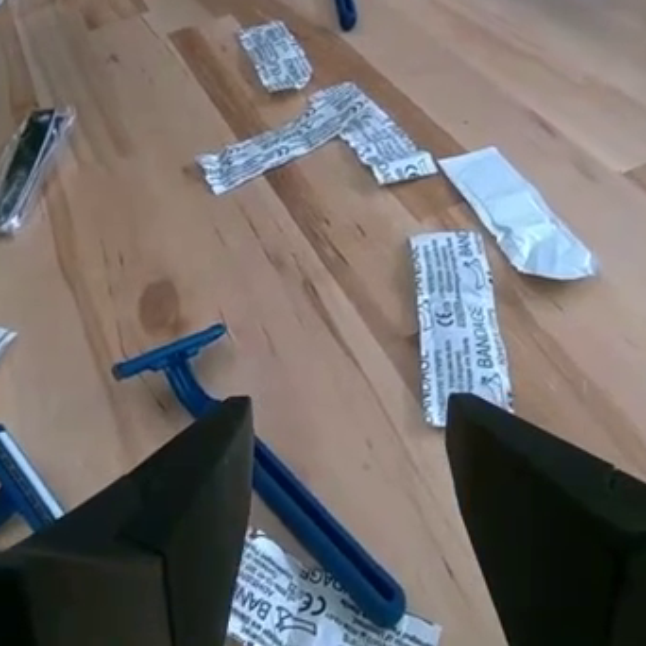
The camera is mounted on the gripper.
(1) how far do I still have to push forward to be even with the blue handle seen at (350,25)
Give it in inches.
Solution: 12.0 in forward.
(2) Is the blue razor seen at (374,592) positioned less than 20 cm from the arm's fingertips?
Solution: yes
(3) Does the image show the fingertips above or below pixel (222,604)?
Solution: Above.
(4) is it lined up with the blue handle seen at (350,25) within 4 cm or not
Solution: no
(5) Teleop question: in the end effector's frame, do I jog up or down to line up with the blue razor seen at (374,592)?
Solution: Down.
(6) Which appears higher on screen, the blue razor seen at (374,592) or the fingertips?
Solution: The fingertips.
